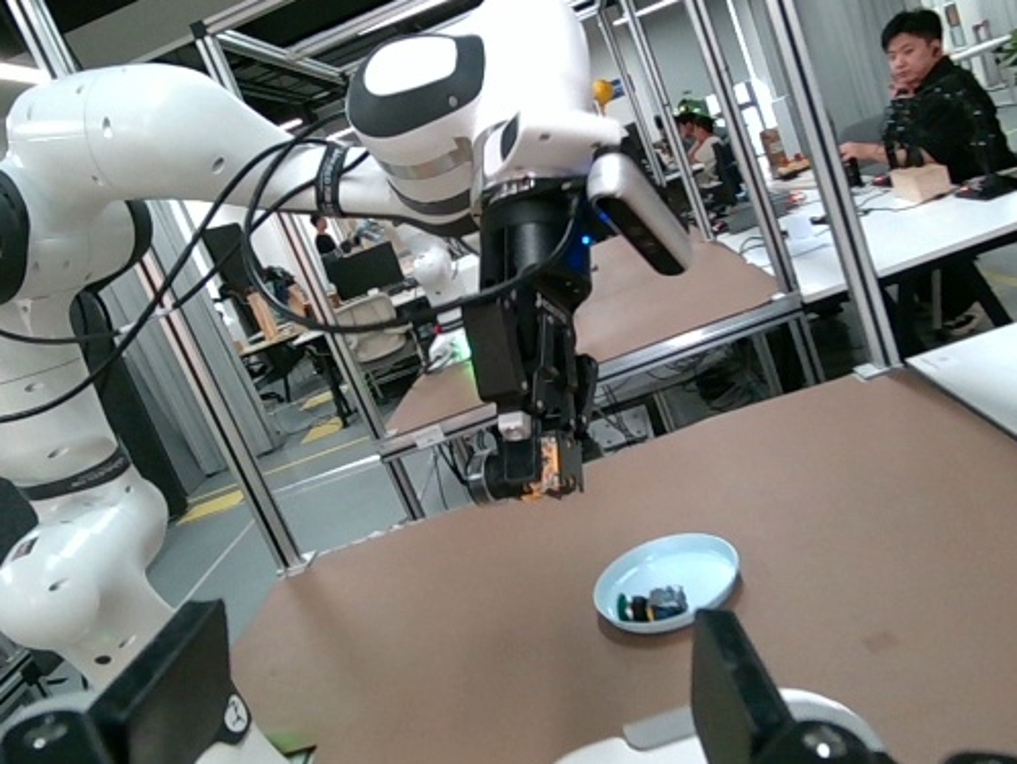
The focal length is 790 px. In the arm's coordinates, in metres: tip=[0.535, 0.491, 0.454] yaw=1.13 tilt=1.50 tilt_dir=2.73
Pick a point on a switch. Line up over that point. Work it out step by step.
Switch: pixel (538, 464)
Spot straight below the gripper: below the picture
Gap right in the picture ≈ -0.009 m
Gap up in the picture ≈ 0.320 m
Picture right, in the arm's axes = (cos(yaw), sin(yaw)) = (cos(1.13), sin(1.13)) = (0.427, 0.904)
Picture up, in the arm's axes = (-sin(yaw), cos(yaw)) = (-0.904, 0.427)
Move = gap right × picture right + gap up × picture up = -0.009 × (0.427, 0.904) + 0.320 × (-0.904, 0.427) = (-0.293, 0.129) m
Goal = tip + move = (0.535, 0.491) + (-0.293, 0.129) = (0.242, 0.620) m
Length of the move = √((-0.293)² + 0.129²) = 0.320 m
Lined up before the move (within 0.02 m)? 0.320 ≥ 0.02, so no
